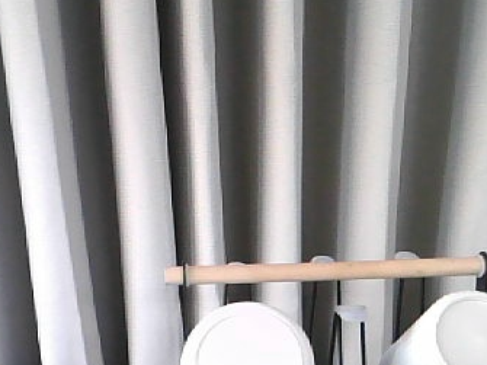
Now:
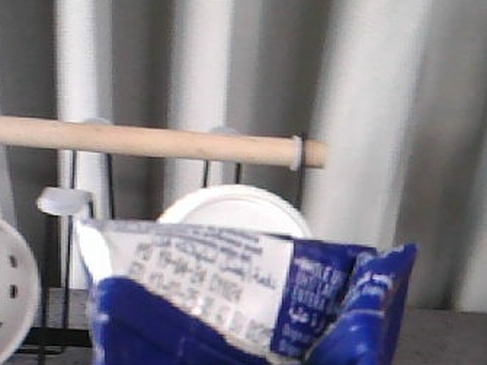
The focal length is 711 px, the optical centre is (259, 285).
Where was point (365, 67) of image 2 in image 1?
[486, 200]
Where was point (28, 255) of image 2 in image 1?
[314, 354]
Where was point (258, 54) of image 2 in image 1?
[407, 200]
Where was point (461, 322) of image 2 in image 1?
out of view
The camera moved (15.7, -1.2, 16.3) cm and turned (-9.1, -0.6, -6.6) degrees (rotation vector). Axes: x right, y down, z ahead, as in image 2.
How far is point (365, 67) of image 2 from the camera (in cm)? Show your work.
Same point in image 1: (486, 200)
Lens distortion: small
With the camera's turn undone = (486, 200) rotated by (9.1, 0.6, 6.6) degrees = (516, 110)
Parallax in x = 516 - 365 = 151 px
Pixels from centre = 516 - 259 = 257 px
Depth = (focal length * move right - pixels from centre * move ahead) / parallax = (711 * 15.7 - 257 * 16.3) / 151 = (11162.7 - 4189.1) / 151 = 6973.6 / 151 = 46.2 cm
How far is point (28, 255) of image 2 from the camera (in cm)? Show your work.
Same point in image 1: (314, 354)
Lens distortion: small
With the camera's turn undone = (314, 354) rotated by (9.1, 0.6, 6.6) degrees = (320, 247)
Parallax in x = 320 - 28 = 292 px
Pixels from centre = 320 - 259 = 61 px
Depth = (focal length * move right - pixels from centre * move ahead) / parallax = (711 * 15.7 - 61 * 16.3) / 292 = (11162.7 - 994.3) / 292 = 10168.4 / 292 = 34.8 cm
